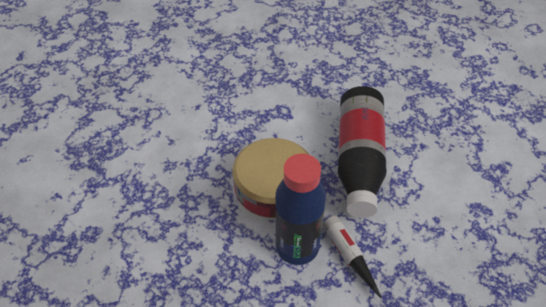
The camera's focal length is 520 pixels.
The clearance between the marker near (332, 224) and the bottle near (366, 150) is 0.4 inches.
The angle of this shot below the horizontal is 51°.
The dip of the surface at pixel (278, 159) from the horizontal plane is 0°.
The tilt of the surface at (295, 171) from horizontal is 0°.
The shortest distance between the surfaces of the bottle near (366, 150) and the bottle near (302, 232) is 1.3 inches.
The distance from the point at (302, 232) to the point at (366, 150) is 4.8 inches.
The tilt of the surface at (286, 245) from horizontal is 90°.
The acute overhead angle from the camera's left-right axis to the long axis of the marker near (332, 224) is 63°.
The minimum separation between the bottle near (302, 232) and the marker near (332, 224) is 0.3 inches.
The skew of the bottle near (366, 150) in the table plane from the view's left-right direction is 84°.
